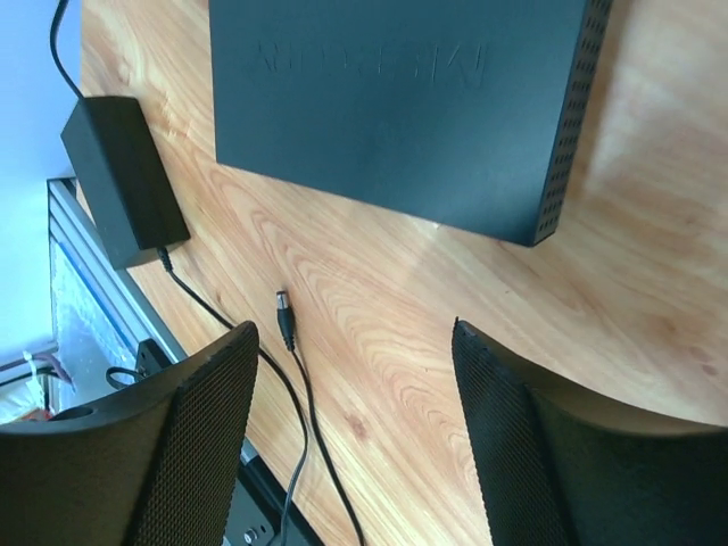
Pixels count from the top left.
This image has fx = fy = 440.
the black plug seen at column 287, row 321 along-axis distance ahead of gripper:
5.9 cm
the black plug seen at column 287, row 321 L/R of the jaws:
left
